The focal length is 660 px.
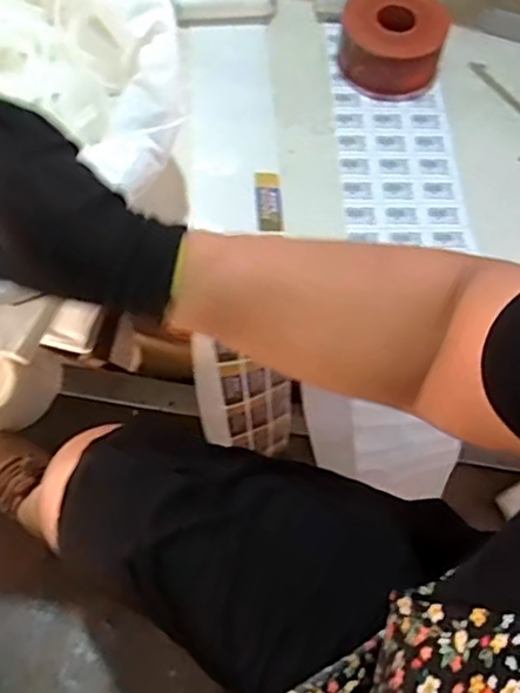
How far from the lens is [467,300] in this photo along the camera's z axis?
0.354 metres

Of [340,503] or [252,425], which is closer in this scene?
[340,503]

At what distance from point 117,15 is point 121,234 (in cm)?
20.0

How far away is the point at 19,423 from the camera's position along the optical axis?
0.930 metres

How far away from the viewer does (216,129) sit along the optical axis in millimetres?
584

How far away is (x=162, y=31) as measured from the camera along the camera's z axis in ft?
1.509

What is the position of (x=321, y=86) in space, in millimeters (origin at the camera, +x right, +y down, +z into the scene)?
(60, -254, 637)

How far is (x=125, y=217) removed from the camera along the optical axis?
1.244 ft

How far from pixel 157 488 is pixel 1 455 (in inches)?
19.66

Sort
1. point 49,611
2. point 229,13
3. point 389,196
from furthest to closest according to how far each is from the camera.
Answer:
point 49,611 → point 229,13 → point 389,196

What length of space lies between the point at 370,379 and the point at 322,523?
148mm

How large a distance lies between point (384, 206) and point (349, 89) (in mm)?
136

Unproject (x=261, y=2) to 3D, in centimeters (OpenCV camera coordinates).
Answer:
(0.1, -34.8, 65.9)

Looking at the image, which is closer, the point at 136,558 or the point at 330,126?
the point at 136,558

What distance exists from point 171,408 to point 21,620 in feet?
1.084

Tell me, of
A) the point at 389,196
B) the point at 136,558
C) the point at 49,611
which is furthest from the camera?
the point at 49,611

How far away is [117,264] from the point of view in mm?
365

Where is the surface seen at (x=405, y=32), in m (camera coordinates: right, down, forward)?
(0.136, -0.292, 0.605)

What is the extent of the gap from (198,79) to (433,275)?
0.346 m

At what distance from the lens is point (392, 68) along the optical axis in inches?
23.49

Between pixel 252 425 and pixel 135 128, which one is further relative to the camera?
pixel 252 425

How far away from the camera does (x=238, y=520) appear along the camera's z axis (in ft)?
1.544

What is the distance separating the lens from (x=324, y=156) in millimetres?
587
